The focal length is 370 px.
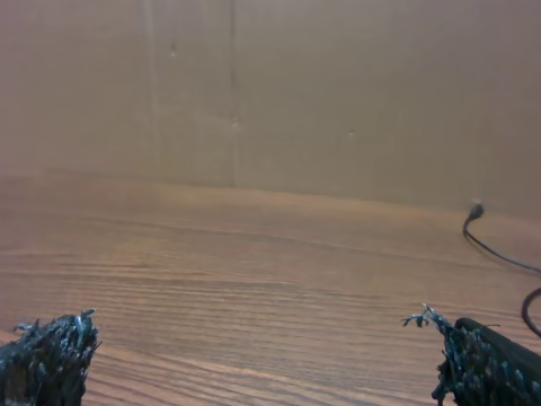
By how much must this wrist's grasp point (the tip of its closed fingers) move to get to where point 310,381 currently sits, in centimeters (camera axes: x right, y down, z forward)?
(3.2, 11.1, 20.2)

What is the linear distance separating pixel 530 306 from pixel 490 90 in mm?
308

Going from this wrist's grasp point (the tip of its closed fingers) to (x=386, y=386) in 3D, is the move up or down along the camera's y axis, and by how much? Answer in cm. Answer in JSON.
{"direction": "down", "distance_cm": 11.4}

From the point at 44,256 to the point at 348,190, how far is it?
17.77 inches

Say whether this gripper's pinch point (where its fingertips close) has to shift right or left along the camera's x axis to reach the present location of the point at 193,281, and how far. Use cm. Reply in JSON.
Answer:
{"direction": "left", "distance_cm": 8.7}

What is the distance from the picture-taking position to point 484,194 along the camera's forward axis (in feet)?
1.898

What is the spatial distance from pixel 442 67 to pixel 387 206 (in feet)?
0.733

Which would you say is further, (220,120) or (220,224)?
(220,120)

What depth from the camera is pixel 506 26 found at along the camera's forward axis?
48.9 cm

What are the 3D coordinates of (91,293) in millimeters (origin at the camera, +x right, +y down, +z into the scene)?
(-188, 96, 385)

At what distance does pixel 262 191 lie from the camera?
64.0cm

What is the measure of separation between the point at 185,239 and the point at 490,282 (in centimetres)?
37.9

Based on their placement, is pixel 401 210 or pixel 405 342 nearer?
pixel 405 342

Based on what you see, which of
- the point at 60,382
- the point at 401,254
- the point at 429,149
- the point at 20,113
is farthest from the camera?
the point at 20,113

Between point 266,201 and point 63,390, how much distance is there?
20.59 inches

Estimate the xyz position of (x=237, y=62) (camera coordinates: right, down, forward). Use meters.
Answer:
(-0.052, -0.221, 0.574)

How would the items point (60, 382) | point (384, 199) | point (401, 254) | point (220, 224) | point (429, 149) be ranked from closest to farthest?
point (60, 382), point (401, 254), point (220, 224), point (429, 149), point (384, 199)

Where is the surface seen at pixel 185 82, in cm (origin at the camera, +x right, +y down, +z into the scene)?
(-14.0, -19.8, 60.1)

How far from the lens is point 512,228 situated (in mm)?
540

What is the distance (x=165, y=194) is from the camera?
615mm

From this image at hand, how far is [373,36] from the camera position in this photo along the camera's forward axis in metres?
0.524

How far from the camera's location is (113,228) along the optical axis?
51.2 centimetres

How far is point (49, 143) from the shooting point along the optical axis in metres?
0.693

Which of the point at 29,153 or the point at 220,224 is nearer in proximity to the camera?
the point at 220,224

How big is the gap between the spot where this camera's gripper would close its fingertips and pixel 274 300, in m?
0.297

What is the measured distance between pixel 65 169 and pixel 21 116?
0.401ft

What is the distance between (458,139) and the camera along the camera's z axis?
555 millimetres
